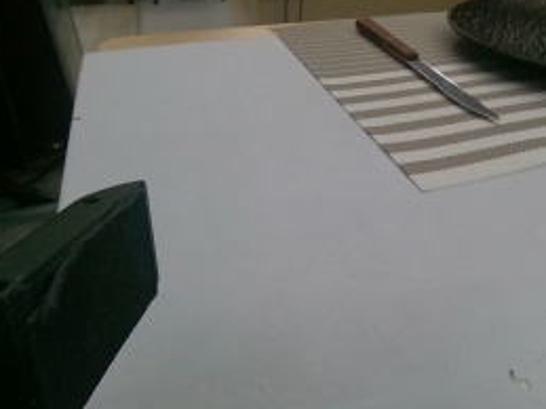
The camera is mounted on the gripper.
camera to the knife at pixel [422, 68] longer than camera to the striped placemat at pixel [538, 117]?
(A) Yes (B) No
A
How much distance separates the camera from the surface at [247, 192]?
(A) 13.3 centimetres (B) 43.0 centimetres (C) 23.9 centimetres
C
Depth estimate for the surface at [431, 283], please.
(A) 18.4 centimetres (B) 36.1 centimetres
A
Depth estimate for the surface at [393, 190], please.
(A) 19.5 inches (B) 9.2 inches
B
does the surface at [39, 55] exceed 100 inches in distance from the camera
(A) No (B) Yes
A
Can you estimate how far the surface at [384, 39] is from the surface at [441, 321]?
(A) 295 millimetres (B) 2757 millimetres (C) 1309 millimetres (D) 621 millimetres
A
